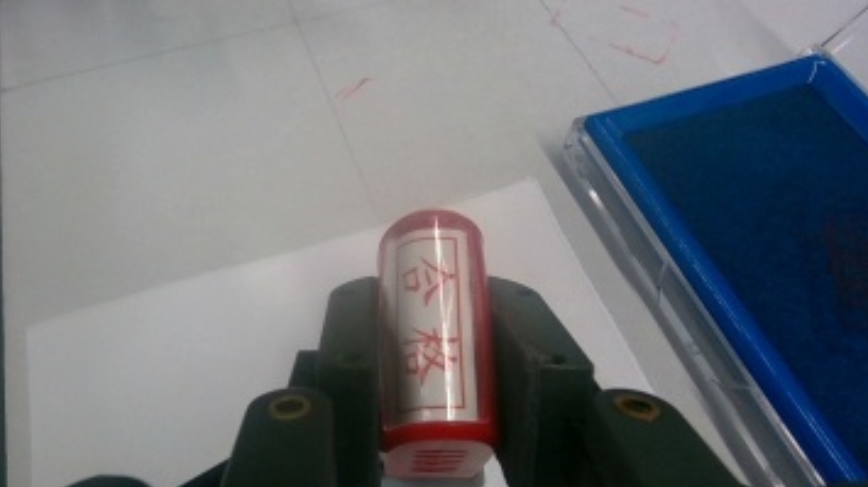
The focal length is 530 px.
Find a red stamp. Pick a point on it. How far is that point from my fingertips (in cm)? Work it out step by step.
Where the fingertips would meet: pixel (425, 324), depth ≈ 11.2 cm
Red stamp: pixel (436, 336), depth ≈ 7.9 cm
Forward = object depth − fingertip depth = 7.9 − 11.2 = -3.3 cm
Right of the fingertips ≈ -0.1 cm
Down from the fingertips ≈ 0.0 cm
Total distance = √(forward² + right² + down²) = √((-3.3)² + (-0.1)² + 0.0²) = 3.3 cm
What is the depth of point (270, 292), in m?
0.146
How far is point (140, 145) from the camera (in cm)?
17.2
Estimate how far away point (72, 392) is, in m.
0.135
